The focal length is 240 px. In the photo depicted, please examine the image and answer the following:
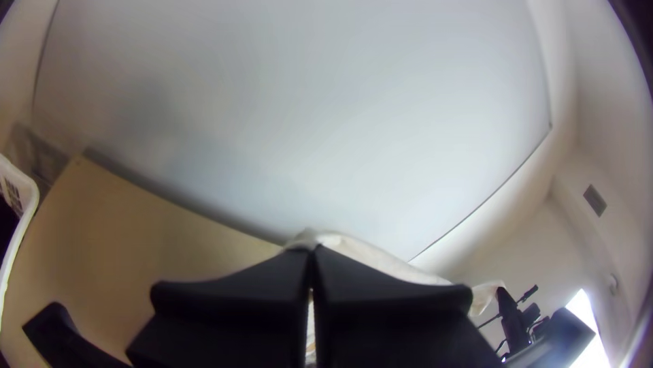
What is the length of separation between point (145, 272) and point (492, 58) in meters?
1.083

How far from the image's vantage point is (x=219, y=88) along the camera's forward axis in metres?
0.468

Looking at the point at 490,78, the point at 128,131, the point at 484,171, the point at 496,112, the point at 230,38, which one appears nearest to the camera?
the point at 230,38

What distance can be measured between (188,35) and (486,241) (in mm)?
1925

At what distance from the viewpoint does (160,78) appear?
1.356ft

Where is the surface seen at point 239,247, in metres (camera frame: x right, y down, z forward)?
(-0.189, 0.159, 0.600)

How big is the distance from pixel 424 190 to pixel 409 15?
62.3 cm

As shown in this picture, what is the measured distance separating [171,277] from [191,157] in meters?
0.315

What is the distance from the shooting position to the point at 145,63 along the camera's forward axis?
37.8 cm

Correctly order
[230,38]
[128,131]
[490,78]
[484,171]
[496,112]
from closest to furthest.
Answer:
[230,38] → [128,131] → [490,78] → [496,112] → [484,171]

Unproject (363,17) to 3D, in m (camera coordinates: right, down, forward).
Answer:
(0.119, -0.378, 0.409)

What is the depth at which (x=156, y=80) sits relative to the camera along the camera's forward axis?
1.359 feet

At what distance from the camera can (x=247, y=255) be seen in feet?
1.961

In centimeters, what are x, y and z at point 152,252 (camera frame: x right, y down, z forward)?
(-33.8, 13.7, 40.9)

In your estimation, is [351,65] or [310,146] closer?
[351,65]

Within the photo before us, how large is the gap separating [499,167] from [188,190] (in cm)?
126.4

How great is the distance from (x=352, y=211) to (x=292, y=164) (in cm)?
30.5

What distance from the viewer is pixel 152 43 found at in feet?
1.165

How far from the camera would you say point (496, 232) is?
1260 mm

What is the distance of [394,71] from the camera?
50.7 cm

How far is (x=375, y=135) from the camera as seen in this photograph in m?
0.628

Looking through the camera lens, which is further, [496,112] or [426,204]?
[426,204]

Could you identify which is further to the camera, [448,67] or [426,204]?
[426,204]
